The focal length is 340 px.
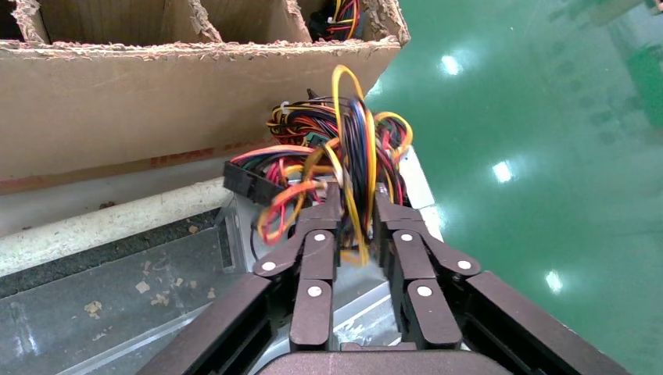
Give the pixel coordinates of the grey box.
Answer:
(238, 230)

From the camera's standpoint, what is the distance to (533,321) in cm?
7.8

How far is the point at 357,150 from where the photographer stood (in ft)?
0.497

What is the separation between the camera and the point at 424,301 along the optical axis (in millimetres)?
84

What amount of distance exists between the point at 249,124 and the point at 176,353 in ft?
0.959

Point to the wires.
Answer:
(343,137)

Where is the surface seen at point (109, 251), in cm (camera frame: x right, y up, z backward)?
(-22.1, -5.9, -33.3)

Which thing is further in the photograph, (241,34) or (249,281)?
(241,34)

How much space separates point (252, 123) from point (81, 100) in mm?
145

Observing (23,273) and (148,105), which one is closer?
(148,105)

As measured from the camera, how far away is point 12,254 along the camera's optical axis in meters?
0.239

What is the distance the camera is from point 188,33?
285 mm

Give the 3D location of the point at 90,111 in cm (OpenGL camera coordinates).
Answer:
(-16.9, 5.6, -23.5)

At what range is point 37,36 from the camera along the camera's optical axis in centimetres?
20.2

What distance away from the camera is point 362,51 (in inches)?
12.12

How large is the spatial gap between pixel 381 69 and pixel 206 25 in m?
0.170

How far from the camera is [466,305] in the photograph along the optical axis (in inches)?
3.71

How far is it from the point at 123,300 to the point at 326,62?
0.974 ft
